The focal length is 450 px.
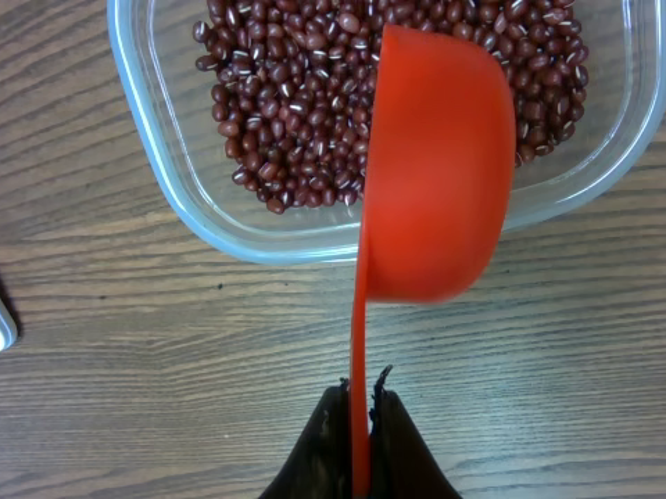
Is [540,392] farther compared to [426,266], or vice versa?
[540,392]

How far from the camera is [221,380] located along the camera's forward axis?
10.60 inches

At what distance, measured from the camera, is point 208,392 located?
0.27 meters

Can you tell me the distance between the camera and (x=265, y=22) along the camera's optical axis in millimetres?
170

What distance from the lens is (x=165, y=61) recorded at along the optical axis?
220mm

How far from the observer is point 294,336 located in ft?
0.81

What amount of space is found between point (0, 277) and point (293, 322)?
185 mm

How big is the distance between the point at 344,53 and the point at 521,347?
0.16m

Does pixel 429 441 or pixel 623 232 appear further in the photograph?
pixel 429 441

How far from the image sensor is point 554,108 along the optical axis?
5.85 inches

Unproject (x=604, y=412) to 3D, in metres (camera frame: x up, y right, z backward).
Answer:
(-0.082, 0.137, -0.215)

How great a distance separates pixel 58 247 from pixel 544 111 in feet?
0.86

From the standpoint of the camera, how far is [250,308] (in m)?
0.25

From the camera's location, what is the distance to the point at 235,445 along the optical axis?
28.1 centimetres

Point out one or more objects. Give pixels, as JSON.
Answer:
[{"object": "clear tub", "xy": [182, 208]}]

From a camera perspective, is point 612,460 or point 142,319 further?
point 142,319

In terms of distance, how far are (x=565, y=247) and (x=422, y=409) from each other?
0.374ft

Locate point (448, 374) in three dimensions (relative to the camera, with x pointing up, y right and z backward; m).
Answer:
(-0.066, 0.061, -0.231)
